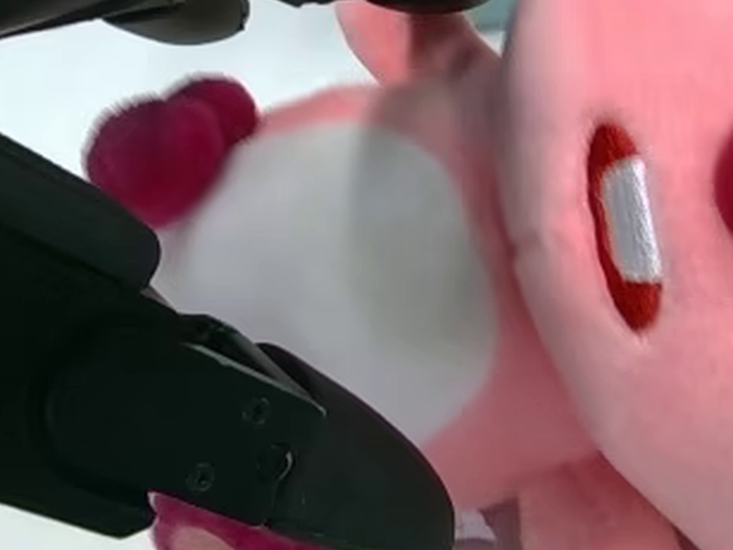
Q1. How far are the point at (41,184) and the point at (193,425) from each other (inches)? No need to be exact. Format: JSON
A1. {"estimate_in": 1}

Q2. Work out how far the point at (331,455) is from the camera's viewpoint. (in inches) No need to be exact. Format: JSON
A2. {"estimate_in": 4}

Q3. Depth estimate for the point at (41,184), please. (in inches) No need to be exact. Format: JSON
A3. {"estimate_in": 4}

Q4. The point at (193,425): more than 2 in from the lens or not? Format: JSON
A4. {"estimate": true}

